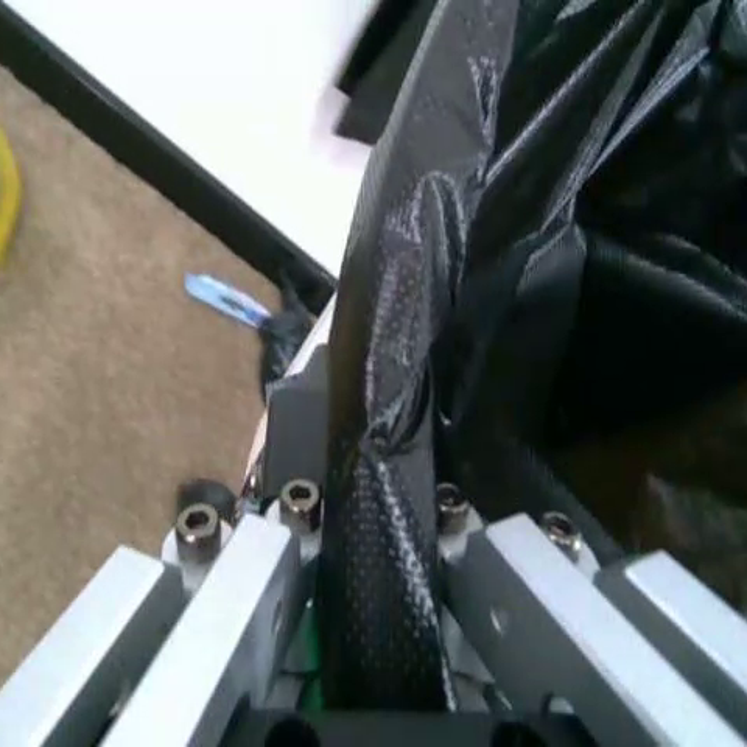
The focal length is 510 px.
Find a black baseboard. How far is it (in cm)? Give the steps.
Location: (162, 156)
Edges: (117, 157), (145, 122)
Size in the image = sqrt((145 - 117)**2 + (157 - 122)**2) = 45 px
Physical size ~ 4.5 cm
Depth = focal length * physical size / size in the image = 510 * 4.5 / 45 = 51.0 cm
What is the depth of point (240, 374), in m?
0.535
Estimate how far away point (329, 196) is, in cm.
50.9
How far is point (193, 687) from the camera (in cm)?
6.1
